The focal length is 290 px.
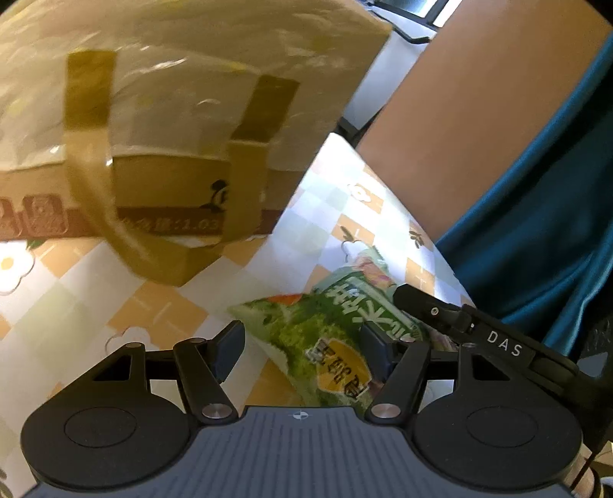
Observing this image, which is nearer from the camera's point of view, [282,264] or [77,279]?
[77,279]

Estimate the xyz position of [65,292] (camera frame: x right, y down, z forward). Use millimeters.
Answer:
(-142, 20, 130)

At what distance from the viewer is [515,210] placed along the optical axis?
0.38 meters

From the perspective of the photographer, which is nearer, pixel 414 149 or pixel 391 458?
pixel 391 458

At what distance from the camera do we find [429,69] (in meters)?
0.43

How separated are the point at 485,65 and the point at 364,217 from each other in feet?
1.25

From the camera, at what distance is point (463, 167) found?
416mm

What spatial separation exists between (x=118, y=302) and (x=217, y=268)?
75mm

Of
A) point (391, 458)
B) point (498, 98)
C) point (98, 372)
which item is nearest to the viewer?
point (391, 458)

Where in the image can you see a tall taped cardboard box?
(161, 126)

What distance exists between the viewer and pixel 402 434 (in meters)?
0.05

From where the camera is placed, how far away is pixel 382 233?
1.097ft

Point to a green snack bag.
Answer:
(330,337)

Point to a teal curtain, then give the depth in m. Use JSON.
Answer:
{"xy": [536, 230], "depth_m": 0.356}

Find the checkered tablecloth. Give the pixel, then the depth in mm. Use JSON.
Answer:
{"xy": [161, 303], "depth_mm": 164}

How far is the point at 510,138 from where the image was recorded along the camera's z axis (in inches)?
13.28

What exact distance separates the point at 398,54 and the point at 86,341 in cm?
146.9

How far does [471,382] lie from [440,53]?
23.26 inches

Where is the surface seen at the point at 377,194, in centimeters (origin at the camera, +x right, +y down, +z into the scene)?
(11.0, -9.3, 40.0)

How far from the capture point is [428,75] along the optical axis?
0.44 meters

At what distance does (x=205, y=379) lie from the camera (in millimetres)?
75
